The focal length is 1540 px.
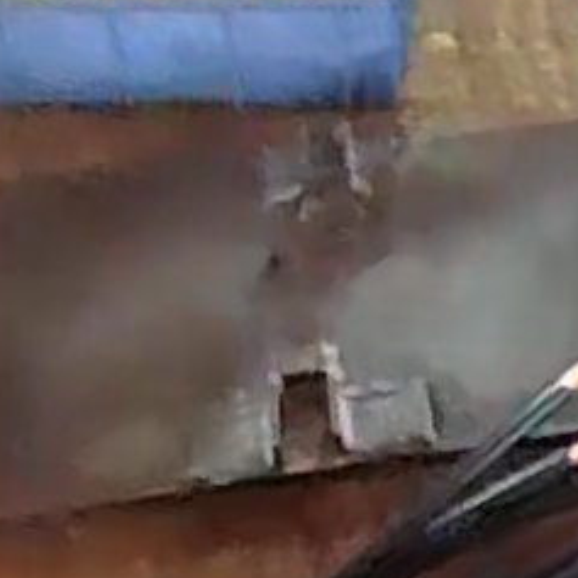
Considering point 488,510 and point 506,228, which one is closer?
point 488,510

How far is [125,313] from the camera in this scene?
69.2 centimetres

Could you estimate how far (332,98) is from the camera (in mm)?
760

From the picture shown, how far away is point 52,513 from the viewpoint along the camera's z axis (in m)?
0.646

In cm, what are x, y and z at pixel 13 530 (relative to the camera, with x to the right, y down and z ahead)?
(-11.0, 9.6, 64.6)

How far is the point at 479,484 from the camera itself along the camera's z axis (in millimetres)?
615

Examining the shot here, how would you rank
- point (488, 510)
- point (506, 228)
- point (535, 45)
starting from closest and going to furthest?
point (488, 510) < point (506, 228) < point (535, 45)

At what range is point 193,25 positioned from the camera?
0.726 meters

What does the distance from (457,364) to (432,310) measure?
0.100 ft

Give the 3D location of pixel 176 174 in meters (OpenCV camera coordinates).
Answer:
(-0.053, -0.054, 0.737)

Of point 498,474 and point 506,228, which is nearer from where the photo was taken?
point 498,474

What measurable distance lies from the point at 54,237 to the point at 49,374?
7.1 cm

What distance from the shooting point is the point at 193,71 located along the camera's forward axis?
29.48 inches

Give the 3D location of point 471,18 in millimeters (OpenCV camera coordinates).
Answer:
(98, -146, 822)

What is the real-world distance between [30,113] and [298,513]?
27.2cm

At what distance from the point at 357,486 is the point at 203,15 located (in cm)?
23.7

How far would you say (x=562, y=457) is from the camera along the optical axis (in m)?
0.620

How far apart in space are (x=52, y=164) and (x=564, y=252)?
0.259 m

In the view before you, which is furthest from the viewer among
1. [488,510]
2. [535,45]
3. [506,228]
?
[535,45]

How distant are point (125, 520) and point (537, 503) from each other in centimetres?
16.5

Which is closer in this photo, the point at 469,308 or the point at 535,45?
the point at 469,308

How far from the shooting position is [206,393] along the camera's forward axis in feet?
2.182

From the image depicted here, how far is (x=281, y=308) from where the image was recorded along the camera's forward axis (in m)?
0.682
